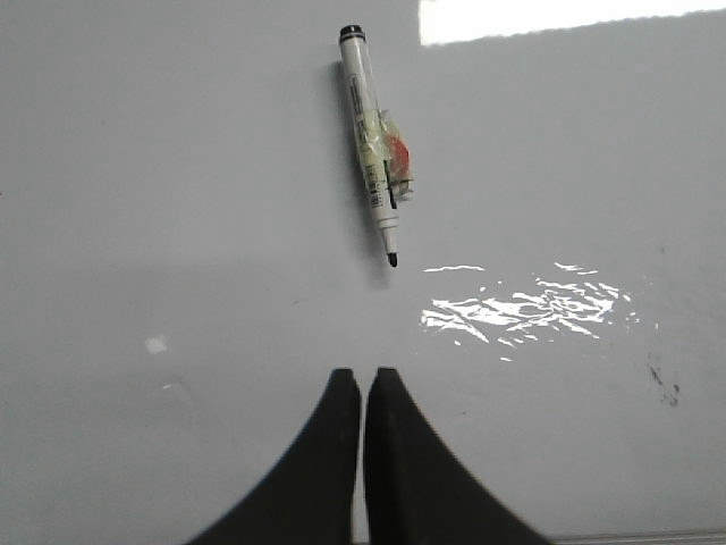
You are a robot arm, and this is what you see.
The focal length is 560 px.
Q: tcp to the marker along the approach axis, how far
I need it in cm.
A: approx. 21 cm
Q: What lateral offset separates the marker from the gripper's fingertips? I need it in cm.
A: right: 1 cm
